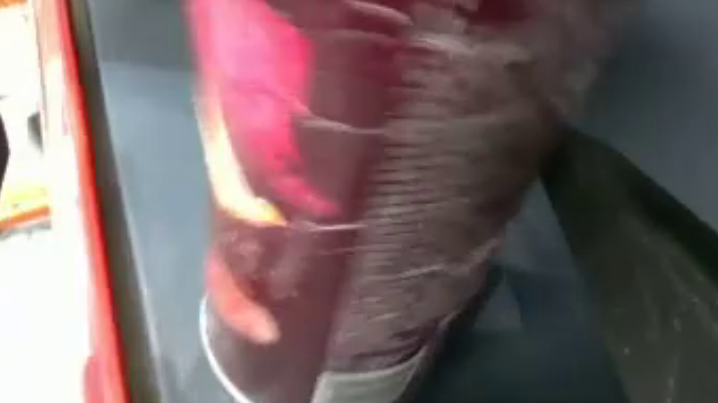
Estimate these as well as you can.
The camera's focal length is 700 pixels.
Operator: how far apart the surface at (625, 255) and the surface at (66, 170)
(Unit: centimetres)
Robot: 19.4cm.
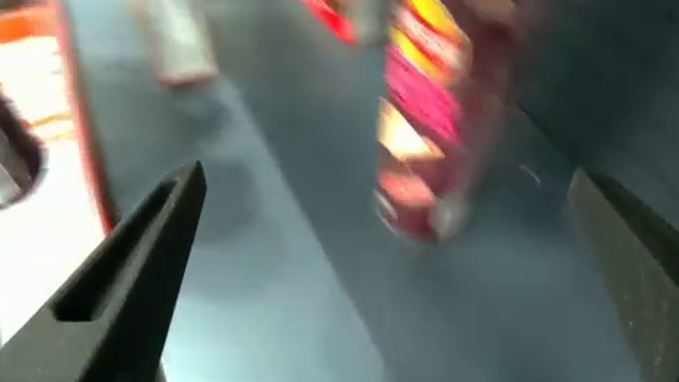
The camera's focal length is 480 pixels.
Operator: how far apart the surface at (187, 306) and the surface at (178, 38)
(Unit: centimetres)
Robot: 23.5cm.
